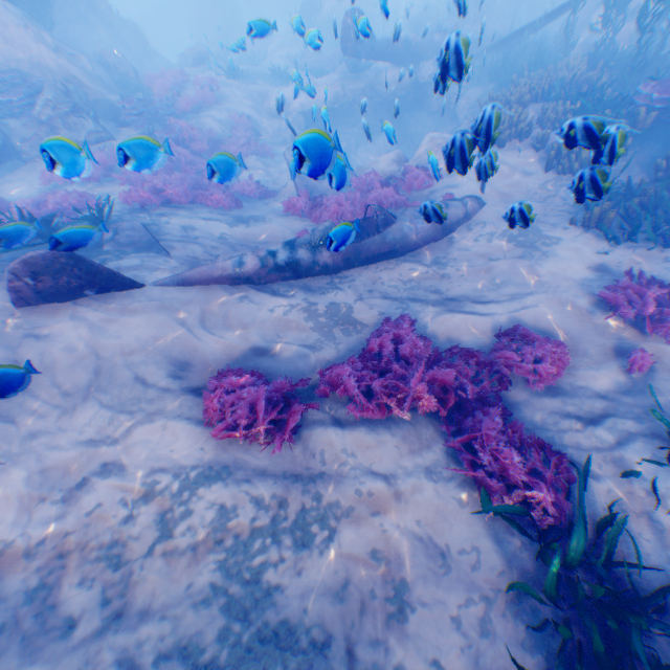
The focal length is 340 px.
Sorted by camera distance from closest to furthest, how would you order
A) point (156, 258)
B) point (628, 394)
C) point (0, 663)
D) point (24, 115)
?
point (0, 663)
point (628, 394)
point (156, 258)
point (24, 115)

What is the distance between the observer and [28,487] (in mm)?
4316

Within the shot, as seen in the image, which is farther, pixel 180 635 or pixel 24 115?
pixel 24 115

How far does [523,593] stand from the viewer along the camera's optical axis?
3.77 metres

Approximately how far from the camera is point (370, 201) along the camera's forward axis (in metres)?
9.55

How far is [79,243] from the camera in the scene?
513 cm

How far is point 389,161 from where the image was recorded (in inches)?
469

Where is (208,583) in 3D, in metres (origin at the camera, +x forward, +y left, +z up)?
(3.76, 1.42, -2.79)

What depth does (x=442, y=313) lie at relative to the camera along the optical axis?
6.84 m

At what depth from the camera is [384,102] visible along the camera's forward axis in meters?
18.2

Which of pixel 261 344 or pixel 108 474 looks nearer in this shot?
pixel 108 474

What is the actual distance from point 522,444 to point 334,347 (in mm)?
3261

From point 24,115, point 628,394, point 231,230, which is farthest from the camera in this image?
point 24,115

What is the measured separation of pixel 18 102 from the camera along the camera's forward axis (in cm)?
1219

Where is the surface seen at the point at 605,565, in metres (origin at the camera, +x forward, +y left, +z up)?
(3.76, -3.04, -2.59)

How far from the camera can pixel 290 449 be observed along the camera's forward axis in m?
4.77

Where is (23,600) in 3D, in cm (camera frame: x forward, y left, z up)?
(363, 338, -288)

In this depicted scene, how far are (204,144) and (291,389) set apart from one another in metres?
13.6

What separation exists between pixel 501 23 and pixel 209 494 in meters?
29.5

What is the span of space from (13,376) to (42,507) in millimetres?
1674

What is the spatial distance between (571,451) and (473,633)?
267cm

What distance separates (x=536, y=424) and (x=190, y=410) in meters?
5.18
